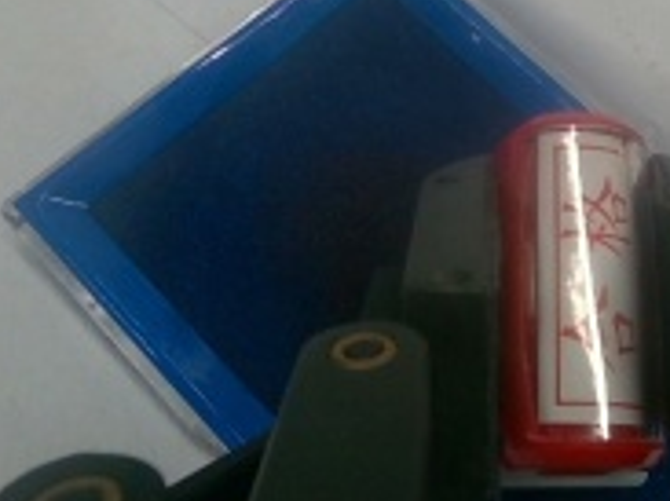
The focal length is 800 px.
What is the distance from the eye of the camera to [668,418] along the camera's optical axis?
0.277 ft

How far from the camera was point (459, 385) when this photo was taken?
0.08m

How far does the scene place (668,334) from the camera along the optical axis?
8.5 cm

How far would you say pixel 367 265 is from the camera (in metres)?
0.14

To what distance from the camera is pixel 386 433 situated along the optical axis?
2.47 inches

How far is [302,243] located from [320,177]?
0.01 metres

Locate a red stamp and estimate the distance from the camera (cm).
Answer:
(569, 294), 8.9 cm

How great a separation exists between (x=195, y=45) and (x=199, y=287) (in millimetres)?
56

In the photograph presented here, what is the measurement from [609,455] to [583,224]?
0.03 metres

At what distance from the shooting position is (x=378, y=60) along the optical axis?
147 millimetres

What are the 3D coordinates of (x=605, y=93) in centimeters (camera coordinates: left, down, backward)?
(-5.6, -3.2, -15.6)

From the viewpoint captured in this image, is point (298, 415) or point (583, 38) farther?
point (583, 38)

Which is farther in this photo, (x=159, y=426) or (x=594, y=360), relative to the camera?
(x=159, y=426)

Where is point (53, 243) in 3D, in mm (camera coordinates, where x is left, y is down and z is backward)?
(45, -2, -143)

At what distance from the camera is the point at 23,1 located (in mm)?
175

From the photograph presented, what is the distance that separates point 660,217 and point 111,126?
0.315 ft

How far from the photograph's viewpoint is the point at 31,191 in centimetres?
14.4
